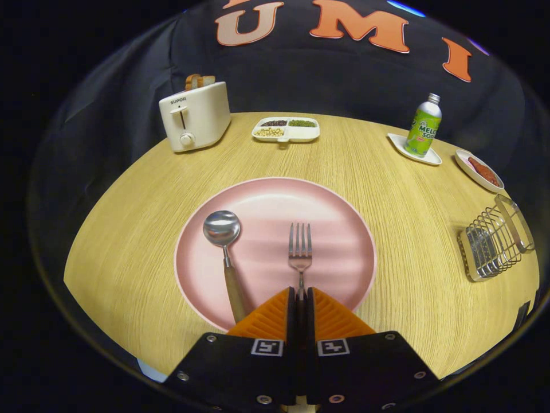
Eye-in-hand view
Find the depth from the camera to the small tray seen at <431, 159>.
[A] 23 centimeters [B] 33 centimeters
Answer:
[B]
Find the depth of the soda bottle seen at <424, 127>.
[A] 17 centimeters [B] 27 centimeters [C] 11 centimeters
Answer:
[B]
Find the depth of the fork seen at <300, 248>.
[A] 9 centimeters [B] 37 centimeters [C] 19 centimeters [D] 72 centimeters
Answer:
[C]
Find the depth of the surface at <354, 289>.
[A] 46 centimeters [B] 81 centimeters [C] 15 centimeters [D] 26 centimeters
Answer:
[C]
